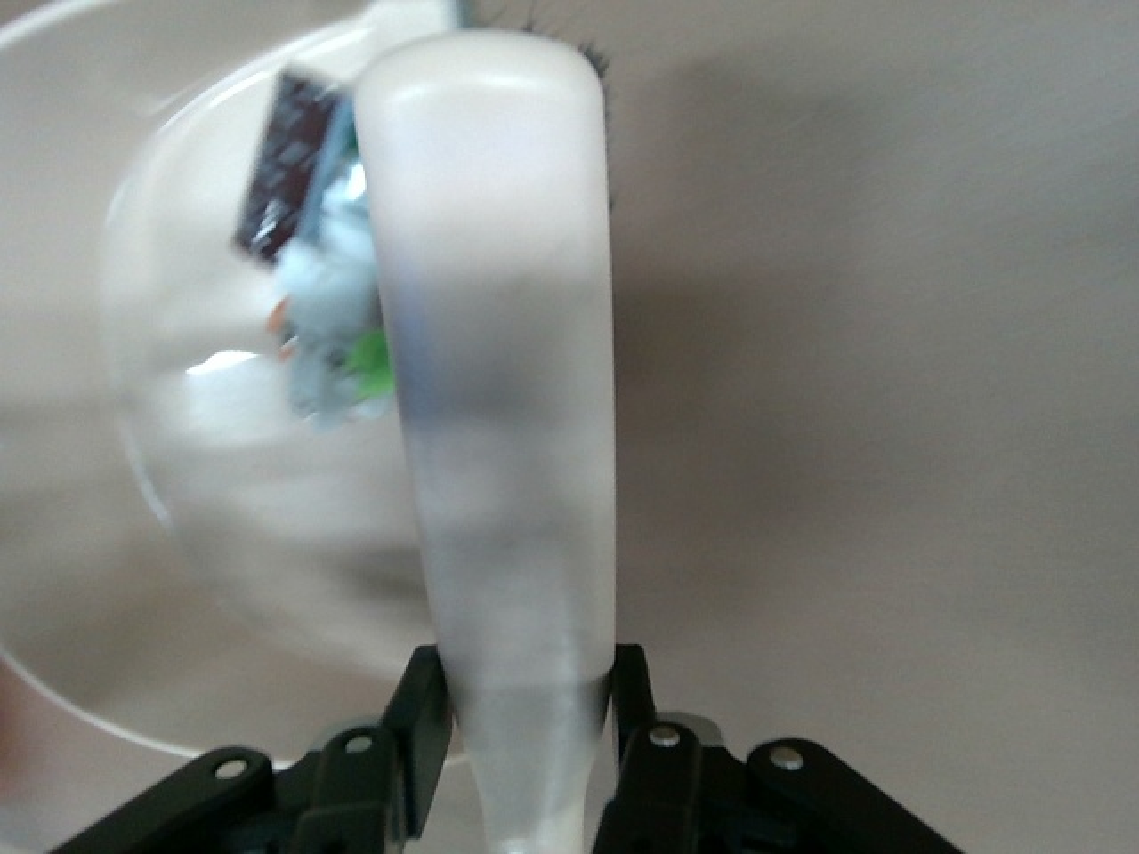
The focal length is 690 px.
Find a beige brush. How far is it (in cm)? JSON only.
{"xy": [499, 354], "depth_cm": 10.6}
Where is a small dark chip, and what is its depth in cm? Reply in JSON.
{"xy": [287, 161], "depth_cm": 20.9}
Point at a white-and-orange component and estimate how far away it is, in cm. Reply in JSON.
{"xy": [340, 347], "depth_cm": 22.1}
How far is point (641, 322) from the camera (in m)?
0.198
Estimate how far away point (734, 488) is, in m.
0.204
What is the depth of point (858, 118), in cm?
16.6
